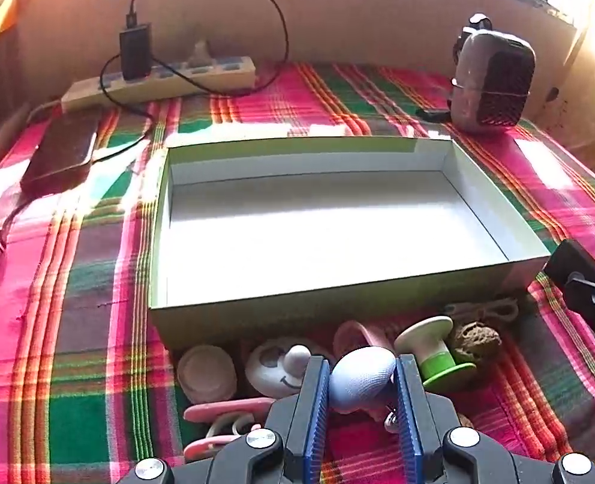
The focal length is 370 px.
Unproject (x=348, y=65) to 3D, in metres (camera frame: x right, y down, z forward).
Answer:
(0.074, -0.293, 0.560)

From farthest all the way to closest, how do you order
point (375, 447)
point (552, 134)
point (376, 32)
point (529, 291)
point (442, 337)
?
1. point (552, 134)
2. point (376, 32)
3. point (529, 291)
4. point (442, 337)
5. point (375, 447)

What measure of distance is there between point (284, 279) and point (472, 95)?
318 mm

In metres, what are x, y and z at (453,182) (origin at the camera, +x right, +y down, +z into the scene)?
(0.138, -0.056, 0.307)

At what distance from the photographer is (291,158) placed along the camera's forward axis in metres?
0.287

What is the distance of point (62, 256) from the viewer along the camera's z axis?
0.226 metres

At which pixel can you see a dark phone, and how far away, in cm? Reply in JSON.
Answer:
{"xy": [63, 153], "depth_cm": 29.9}

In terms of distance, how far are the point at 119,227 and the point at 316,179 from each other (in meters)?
0.157

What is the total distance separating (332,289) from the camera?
0.173 metres

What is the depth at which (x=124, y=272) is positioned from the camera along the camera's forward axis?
21.7cm

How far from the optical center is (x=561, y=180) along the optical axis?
0.362 m

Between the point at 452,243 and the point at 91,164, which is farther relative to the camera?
the point at 91,164

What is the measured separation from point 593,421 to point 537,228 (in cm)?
18.1

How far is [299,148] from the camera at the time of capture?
28.3 cm

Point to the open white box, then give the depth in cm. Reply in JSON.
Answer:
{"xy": [336, 300], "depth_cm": 18.0}

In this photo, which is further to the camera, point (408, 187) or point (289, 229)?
point (408, 187)

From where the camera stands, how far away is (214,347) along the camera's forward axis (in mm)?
166

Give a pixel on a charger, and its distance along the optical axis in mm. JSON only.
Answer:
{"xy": [135, 51], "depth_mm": 389}

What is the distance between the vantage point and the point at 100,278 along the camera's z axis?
0.698 ft

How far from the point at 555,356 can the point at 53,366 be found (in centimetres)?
30.5
